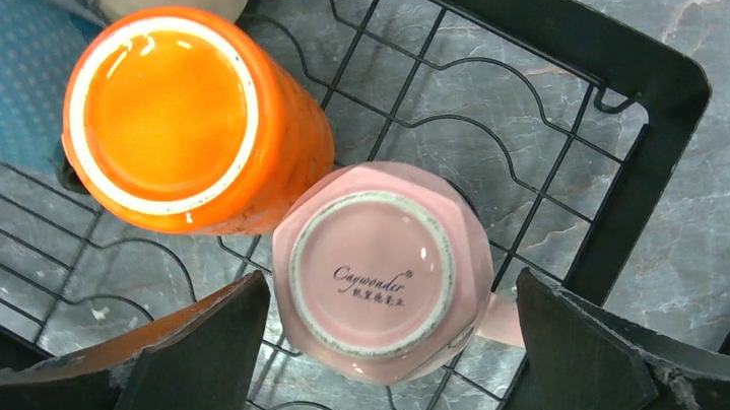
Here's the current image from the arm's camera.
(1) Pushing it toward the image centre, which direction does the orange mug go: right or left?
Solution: Right
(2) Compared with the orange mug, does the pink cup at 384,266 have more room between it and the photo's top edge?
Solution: Yes
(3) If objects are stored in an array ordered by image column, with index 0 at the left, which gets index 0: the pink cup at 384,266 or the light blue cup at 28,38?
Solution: The light blue cup
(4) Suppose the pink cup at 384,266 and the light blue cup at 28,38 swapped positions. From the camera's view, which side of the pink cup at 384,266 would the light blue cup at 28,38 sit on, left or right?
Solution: Right
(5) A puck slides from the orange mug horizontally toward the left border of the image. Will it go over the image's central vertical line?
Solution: No
